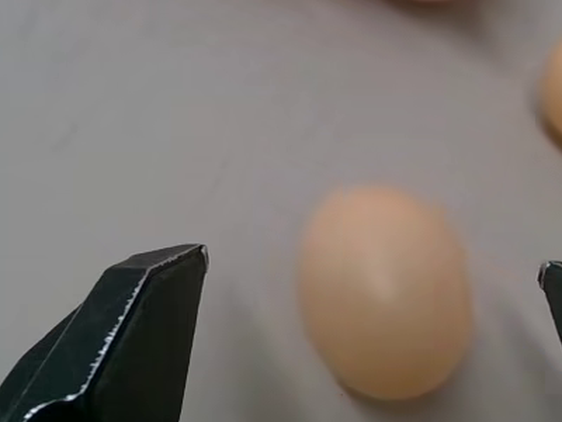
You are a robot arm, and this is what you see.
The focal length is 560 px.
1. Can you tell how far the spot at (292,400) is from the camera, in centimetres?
12.4 cm
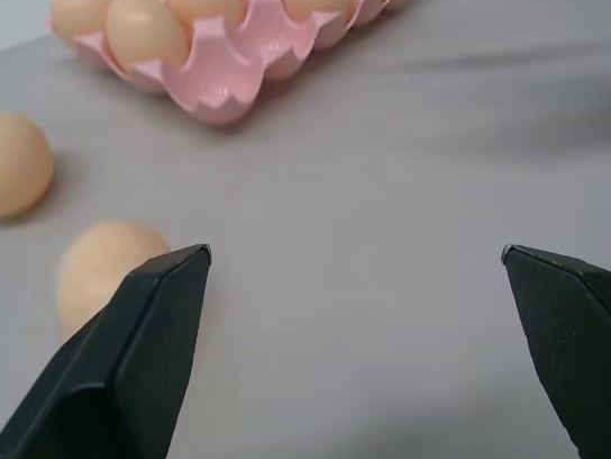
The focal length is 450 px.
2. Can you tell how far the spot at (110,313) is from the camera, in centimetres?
6.8 cm
